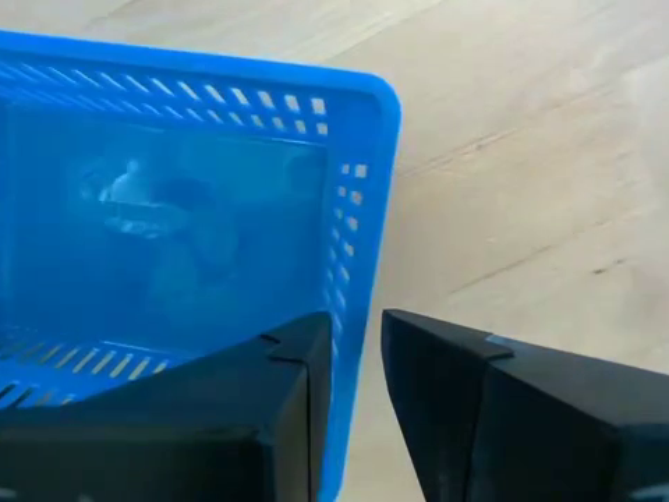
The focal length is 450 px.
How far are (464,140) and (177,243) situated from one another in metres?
0.117

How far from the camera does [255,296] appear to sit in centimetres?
18.1

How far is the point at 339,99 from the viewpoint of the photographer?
11.1cm

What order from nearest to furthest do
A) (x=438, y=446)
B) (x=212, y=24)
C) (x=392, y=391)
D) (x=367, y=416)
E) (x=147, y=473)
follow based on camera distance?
(x=147, y=473)
(x=438, y=446)
(x=392, y=391)
(x=212, y=24)
(x=367, y=416)

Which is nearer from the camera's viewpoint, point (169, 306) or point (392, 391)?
point (392, 391)

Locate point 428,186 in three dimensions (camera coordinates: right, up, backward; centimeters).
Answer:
(3.5, 2.4, -17.3)

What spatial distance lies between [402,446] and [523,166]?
12.6 centimetres

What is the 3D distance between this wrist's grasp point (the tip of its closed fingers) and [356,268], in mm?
15

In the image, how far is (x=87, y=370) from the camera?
0.173 m

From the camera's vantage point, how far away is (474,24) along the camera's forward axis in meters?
0.161

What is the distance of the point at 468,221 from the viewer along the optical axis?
0.577 feet

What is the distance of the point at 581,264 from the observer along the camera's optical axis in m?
0.180

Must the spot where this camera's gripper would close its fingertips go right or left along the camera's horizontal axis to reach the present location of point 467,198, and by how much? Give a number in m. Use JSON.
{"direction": "right", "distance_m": 0.046}

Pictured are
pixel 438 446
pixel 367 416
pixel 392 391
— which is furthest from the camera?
pixel 367 416

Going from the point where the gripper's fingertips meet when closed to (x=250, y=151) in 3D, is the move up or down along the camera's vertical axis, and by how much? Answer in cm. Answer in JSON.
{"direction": "up", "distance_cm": 5.7}

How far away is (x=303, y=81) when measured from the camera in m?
0.103

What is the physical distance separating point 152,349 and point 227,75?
0.127 m

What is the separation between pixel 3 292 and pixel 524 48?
8.86 inches

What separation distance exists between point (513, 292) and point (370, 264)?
0.098 meters

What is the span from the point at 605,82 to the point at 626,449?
16.6 cm

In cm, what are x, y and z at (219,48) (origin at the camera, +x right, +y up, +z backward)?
(-4.2, 7.4, -16.1)

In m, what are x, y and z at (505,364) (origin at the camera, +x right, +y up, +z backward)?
(0.023, -0.015, -0.062)

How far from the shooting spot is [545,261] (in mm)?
180

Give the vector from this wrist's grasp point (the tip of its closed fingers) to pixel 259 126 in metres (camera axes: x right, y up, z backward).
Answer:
(-0.030, 0.062, -0.044)

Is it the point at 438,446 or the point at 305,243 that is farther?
the point at 305,243

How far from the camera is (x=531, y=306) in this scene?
18.3cm
